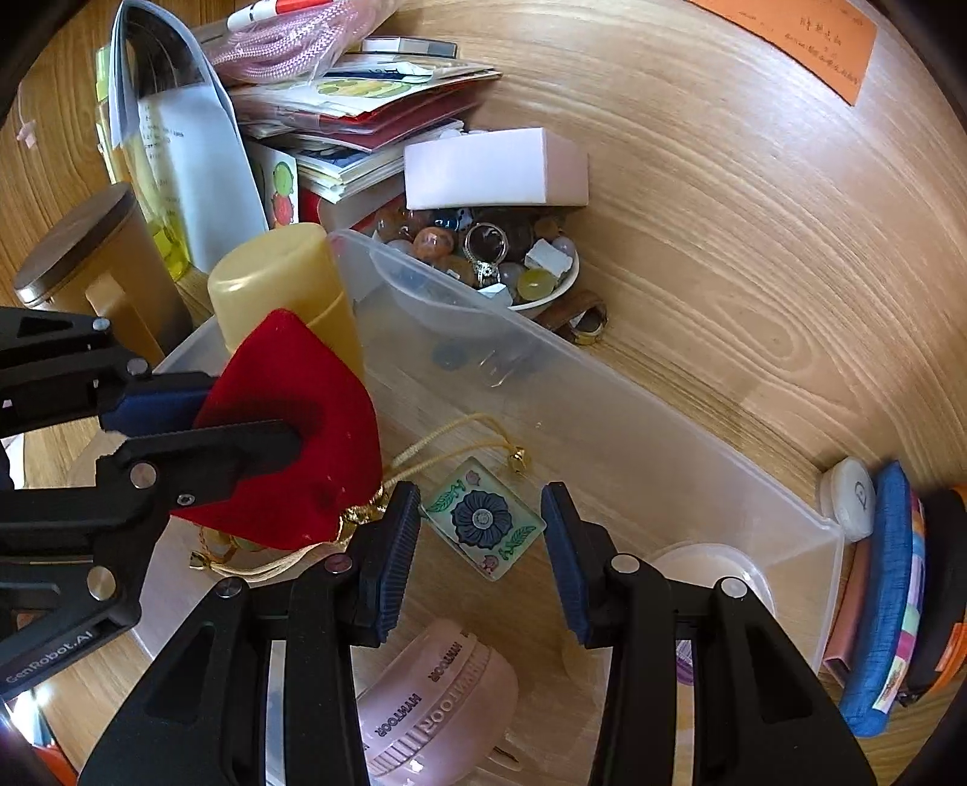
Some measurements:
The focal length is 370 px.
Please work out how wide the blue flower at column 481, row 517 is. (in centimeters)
1.9 centimeters.
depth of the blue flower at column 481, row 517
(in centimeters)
11.3 centimeters.
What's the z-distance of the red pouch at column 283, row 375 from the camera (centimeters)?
9.5 centimeters.
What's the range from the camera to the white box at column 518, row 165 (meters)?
0.127 meters.
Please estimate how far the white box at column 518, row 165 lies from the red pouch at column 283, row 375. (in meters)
0.116 meters.
